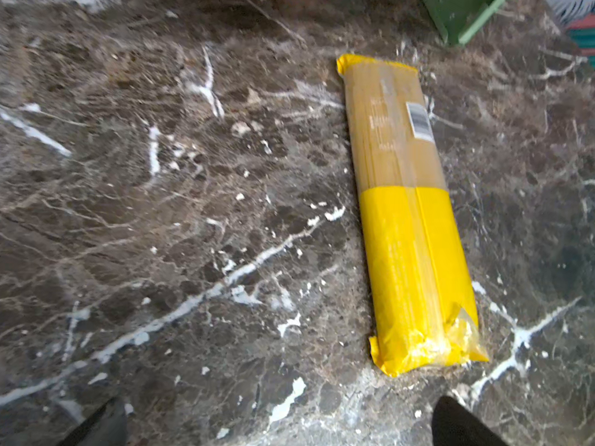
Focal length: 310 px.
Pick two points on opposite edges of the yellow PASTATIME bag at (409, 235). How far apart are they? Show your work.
Physical size ≈ 25.5 cm
Edge pixels: (380, 61), (431, 364)
Size in pixels = √((431 − 380)² + (364 − 61)²) = 307 px
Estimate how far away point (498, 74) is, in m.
0.41
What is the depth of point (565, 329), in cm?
28.9
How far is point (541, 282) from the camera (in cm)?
30.0
